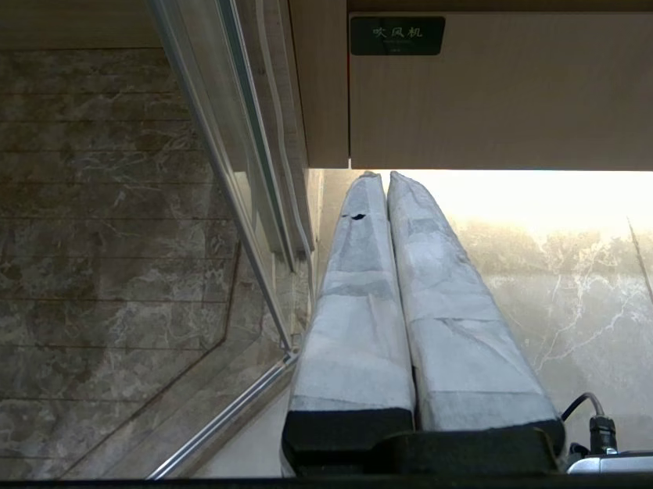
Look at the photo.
Q1. how big is the small dark label @ <382, 34> lengthwise
Give it in mm. Number only.
A1. 93

Q2. How wide should I open the fingers to get around the small dark label @ <382, 34>? Give it in mm. Number only.
A2. 39

